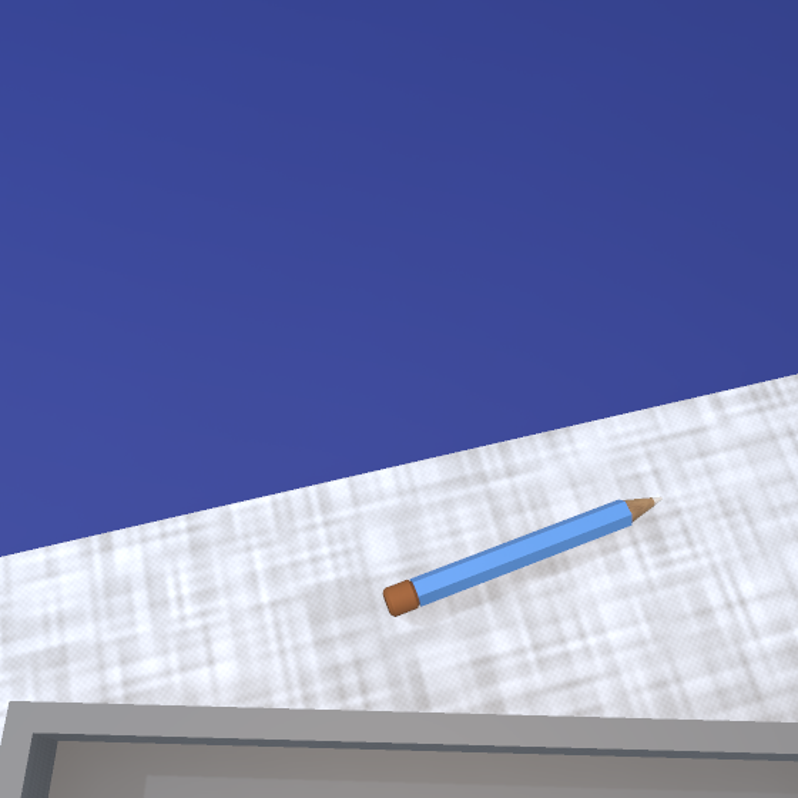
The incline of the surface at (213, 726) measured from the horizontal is 0 degrees.
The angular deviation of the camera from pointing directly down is 26 degrees.
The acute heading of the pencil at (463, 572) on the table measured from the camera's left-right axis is 21 degrees.
